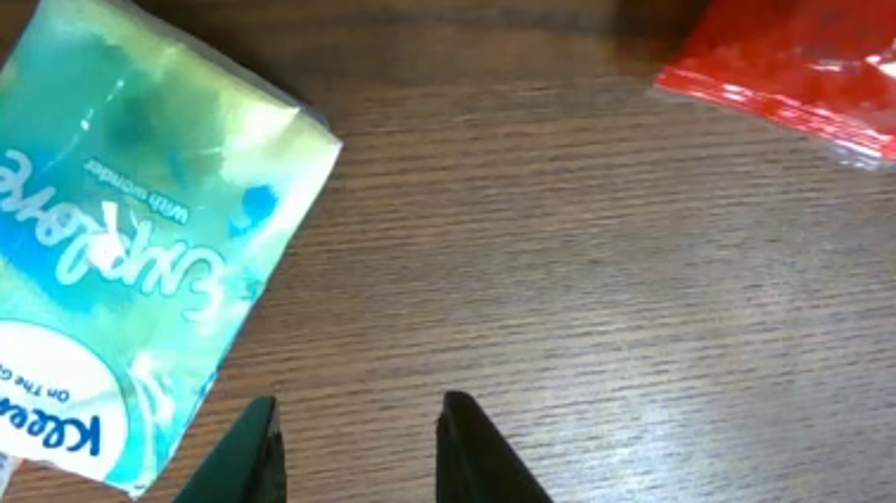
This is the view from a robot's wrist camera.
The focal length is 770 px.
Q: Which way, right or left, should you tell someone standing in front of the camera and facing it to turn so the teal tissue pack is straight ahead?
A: right
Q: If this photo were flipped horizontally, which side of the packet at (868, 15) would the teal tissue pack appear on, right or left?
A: right
